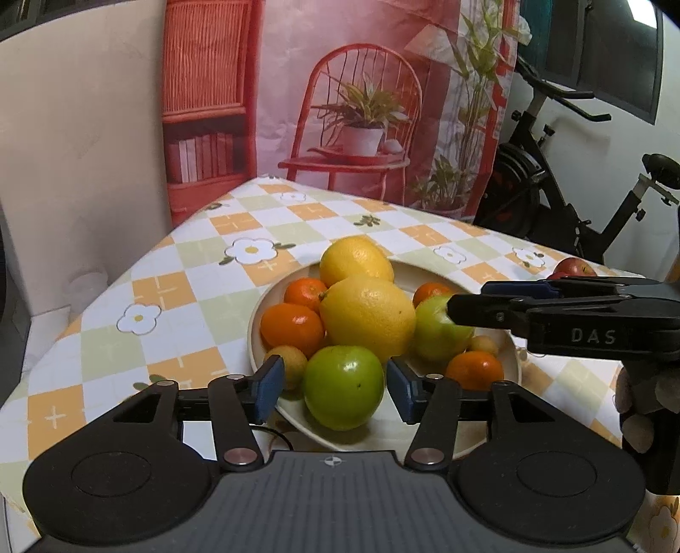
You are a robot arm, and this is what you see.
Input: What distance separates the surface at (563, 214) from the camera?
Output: approximately 103.3 centimetres
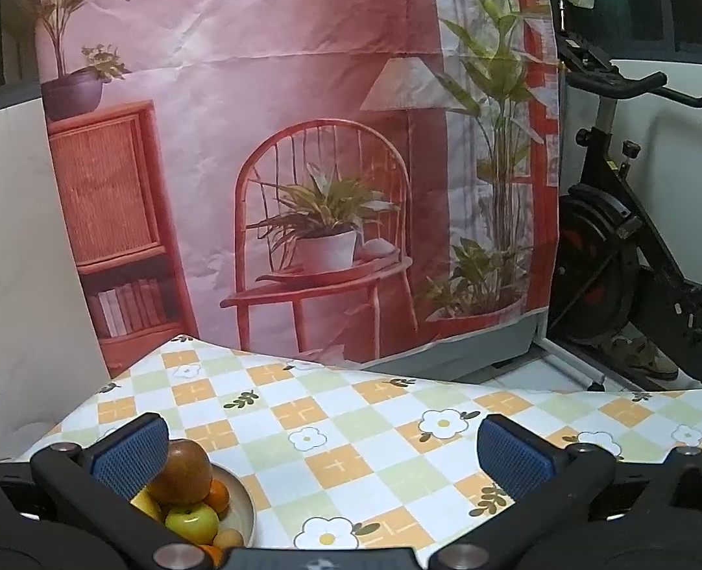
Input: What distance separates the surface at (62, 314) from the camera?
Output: approximately 110.8 centimetres
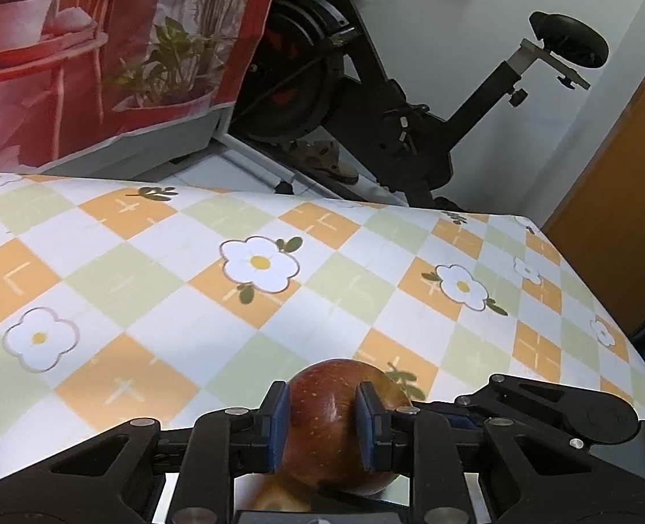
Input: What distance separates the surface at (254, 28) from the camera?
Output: approximately 100.8 centimetres
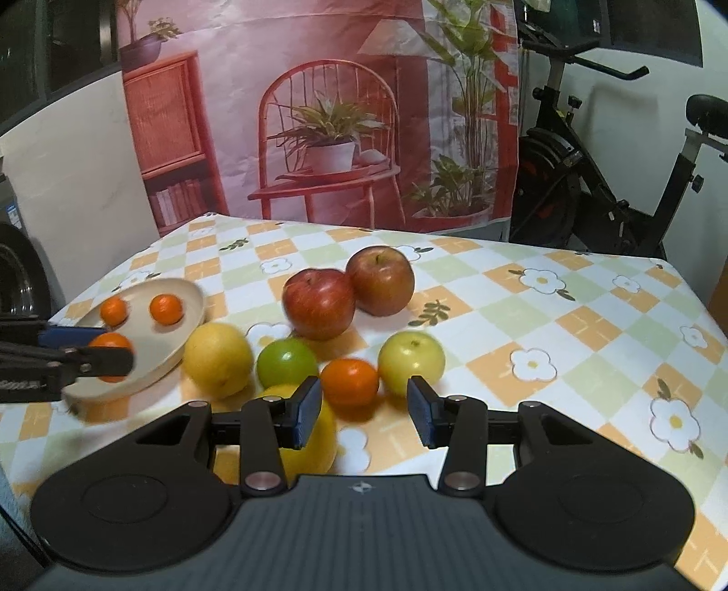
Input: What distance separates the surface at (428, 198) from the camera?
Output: approximately 107.6 centimetres
